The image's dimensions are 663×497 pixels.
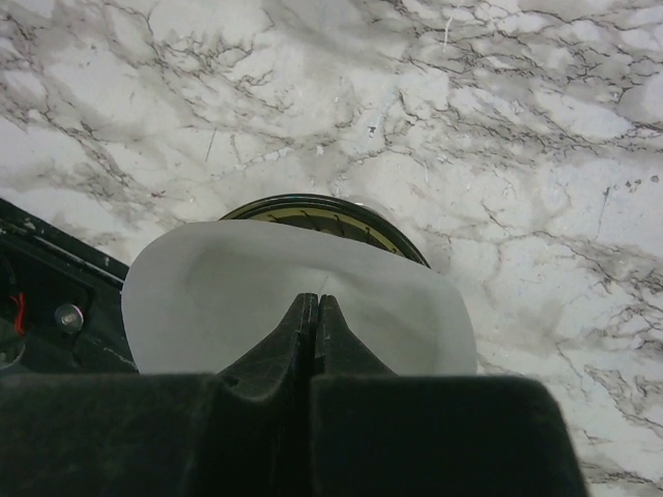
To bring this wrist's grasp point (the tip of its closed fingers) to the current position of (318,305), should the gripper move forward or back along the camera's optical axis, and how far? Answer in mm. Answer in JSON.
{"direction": "back", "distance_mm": 18}

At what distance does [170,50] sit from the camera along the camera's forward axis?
34.6cm

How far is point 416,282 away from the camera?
0.129 metres

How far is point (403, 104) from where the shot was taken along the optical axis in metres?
0.330

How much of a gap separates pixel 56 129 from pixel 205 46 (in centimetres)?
16.3

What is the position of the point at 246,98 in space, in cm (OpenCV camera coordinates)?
(-7.6, -13.0, 34.5)

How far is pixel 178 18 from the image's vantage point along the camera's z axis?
34.1 cm

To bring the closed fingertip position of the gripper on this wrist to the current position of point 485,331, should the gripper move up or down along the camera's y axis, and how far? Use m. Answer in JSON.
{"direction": "down", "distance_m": 0.051}

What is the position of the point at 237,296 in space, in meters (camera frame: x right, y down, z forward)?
(-0.035, 0.016, 0.147)

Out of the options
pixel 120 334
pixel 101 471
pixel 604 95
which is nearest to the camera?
pixel 101 471

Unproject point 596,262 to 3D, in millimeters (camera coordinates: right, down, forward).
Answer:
(216, 9, 332)

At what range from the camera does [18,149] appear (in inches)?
14.92

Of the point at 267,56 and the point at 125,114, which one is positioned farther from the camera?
the point at 125,114

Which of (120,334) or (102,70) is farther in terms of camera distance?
(120,334)

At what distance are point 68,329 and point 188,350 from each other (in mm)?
333

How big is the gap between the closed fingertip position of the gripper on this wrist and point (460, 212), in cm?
22.6

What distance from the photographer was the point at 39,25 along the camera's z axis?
1.171 feet

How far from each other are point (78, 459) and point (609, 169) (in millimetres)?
383

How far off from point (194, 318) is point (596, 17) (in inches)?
14.01

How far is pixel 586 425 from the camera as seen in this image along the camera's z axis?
13.98 inches

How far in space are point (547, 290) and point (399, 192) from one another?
0.492 feet

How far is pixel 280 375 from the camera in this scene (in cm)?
7.6

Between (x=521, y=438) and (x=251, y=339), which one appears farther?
(x=251, y=339)

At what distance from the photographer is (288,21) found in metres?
0.331

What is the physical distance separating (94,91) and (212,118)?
0.114 metres

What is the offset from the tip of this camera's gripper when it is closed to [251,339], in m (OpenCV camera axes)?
(-0.026, 0.014, 0.006)

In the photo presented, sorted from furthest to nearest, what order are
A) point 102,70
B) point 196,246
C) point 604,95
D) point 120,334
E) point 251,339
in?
point 120,334
point 102,70
point 604,95
point 251,339
point 196,246
